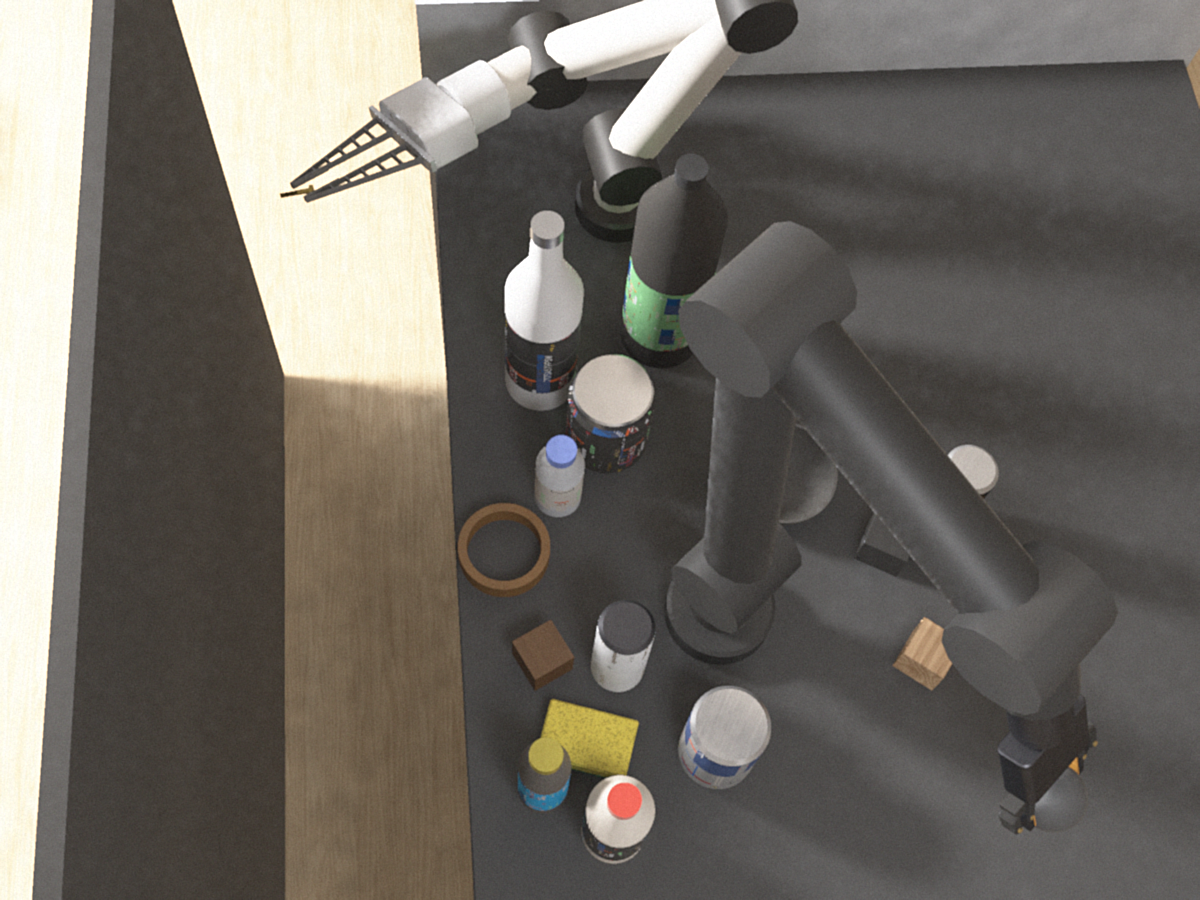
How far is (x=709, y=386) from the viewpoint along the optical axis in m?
1.594

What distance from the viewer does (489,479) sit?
153.3 centimetres

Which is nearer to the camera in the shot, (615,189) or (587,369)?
(587,369)

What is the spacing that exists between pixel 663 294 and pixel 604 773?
472 millimetres

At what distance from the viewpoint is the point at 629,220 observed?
5.367 feet

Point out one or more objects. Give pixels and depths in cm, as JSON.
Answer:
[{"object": "cube", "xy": [924, 655], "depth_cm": 143.2}, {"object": "block", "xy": [542, 655], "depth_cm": 141.3}]

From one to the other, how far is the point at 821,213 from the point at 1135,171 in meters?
0.392

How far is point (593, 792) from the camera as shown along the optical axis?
1.297 metres

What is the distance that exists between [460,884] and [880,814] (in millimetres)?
864

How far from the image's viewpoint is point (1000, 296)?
1.664 meters

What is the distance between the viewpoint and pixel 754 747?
131.8 cm

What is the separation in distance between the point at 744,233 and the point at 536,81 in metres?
0.299

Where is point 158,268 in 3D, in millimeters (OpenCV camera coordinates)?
(-435, -179, 1439)

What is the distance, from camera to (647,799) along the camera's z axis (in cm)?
129.0

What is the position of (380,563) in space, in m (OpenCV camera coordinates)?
(-0.343, 0.177, 2.277)

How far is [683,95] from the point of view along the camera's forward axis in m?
1.476

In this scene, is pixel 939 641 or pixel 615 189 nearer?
pixel 939 641

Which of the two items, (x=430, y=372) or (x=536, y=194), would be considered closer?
(x=536, y=194)
